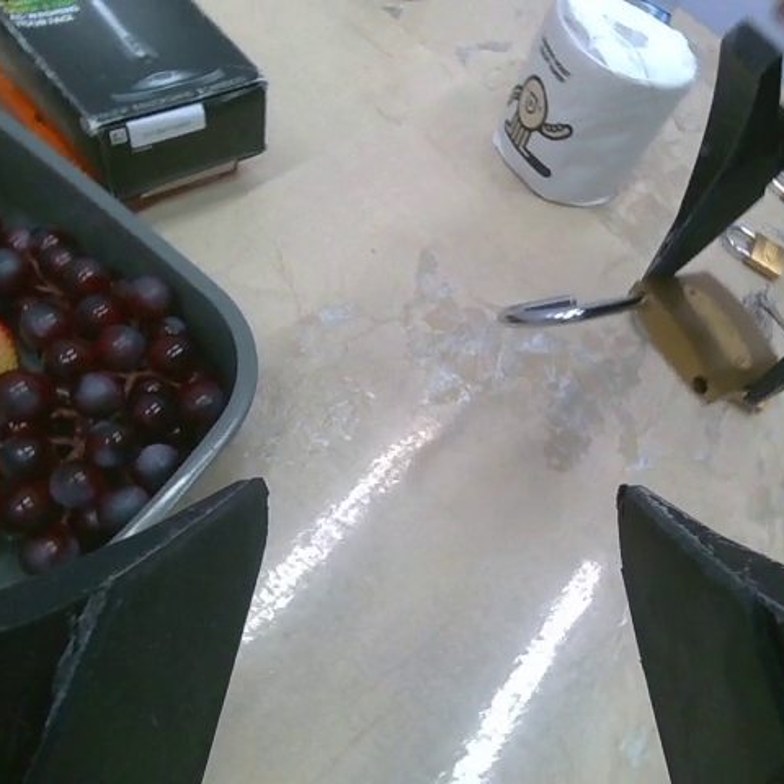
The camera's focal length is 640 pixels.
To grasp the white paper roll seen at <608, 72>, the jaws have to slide right.
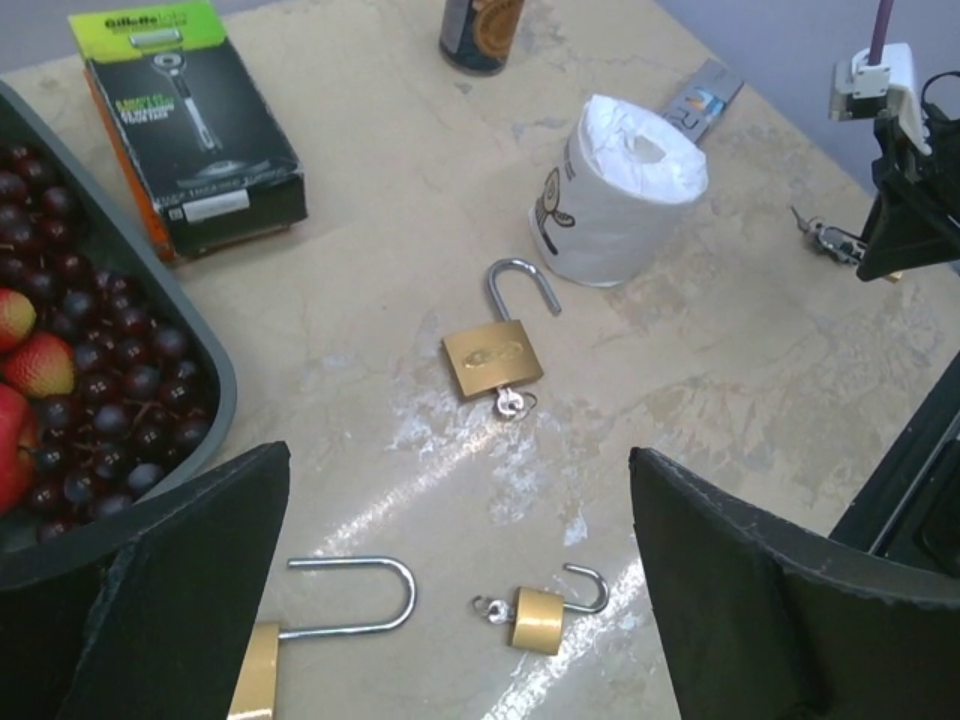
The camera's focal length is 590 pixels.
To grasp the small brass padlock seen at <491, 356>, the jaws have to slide right.
